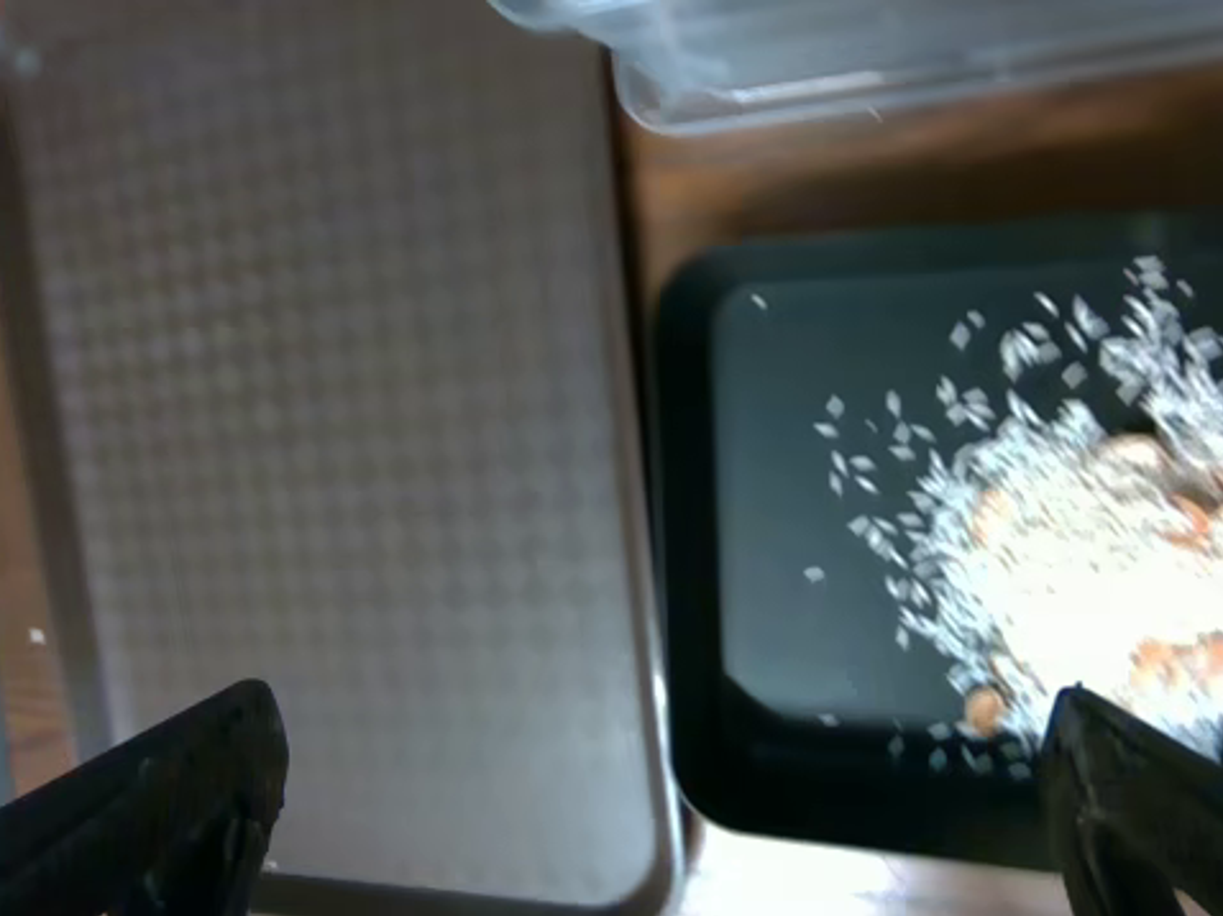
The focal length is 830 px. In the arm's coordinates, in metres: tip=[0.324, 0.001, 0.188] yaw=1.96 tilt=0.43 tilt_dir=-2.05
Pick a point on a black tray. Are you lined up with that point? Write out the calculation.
Black tray: at (781, 653)
Going straight down, the gripper lands at: (821, 503)
Gap right in the picture ≈ -0.013 m
Gap up in the picture ≈ -0.055 m
Picture right, in the arm's axes = (cos(yaw), sin(yaw)) = (cos(1.96), sin(1.96)) = (-0.379, 0.925)
Picture up, in the arm's axes = (-sin(yaw), cos(yaw)) = (-0.925, -0.379)
Move = gap right × picture right + gap up × picture up = -0.013 × (-0.379, 0.925) + (-0.055) × (-0.925, -0.379) = (0.056, 0.009) m
Goal = tip + move = (0.324, 0.001) + (0.056, 0.009) = (0.380, 0.010) m
Distance to move = √(0.056² + 0.009²) = 0.057 m
Lined up (within 0.02 m)? 0.057 ≥ 0.02, so no
